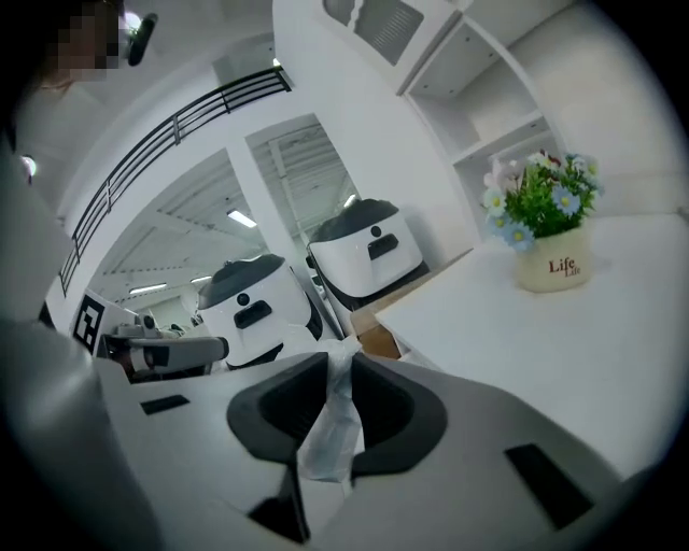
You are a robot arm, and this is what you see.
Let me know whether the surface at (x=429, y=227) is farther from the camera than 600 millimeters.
yep

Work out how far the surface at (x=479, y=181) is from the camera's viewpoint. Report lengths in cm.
approx. 36.4 centimeters

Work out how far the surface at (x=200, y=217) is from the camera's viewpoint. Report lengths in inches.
approx. 93.1 inches

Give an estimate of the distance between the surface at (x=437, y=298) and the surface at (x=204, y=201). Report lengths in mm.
approx. 3287 millimeters

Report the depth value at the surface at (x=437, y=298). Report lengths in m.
approx. 0.297 meters

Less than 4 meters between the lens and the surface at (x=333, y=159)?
yep

